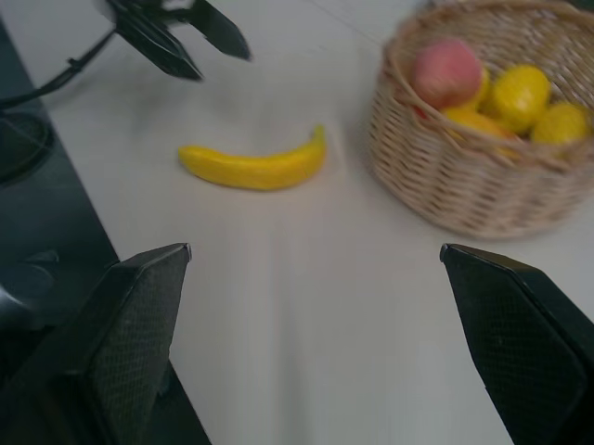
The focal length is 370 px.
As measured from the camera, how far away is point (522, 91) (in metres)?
0.339

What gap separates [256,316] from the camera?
279 mm

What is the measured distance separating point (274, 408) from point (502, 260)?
210 mm

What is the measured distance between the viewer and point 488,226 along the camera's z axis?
29.8 cm

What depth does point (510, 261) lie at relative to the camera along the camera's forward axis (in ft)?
0.253

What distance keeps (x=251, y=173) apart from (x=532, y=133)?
0.255m

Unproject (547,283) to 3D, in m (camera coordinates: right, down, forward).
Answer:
(0.049, 0.012, 0.069)

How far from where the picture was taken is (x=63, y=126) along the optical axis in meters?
0.386

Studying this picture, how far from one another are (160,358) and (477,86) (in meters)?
0.330

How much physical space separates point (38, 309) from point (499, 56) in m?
0.539

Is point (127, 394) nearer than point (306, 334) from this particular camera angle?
Yes

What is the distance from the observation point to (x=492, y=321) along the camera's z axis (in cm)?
7.7

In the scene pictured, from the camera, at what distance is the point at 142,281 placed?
72 mm

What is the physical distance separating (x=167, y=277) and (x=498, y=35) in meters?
0.413

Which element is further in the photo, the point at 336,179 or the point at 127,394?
the point at 336,179

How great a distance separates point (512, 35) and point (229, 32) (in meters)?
0.278

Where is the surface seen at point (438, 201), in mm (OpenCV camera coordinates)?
(122, -17, 303)

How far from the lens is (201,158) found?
0.323m

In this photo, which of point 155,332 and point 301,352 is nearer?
point 155,332

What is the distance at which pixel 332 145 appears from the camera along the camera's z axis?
1.191 ft

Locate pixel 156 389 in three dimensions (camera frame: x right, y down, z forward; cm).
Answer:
(-3.0, 3.7, 8.0)
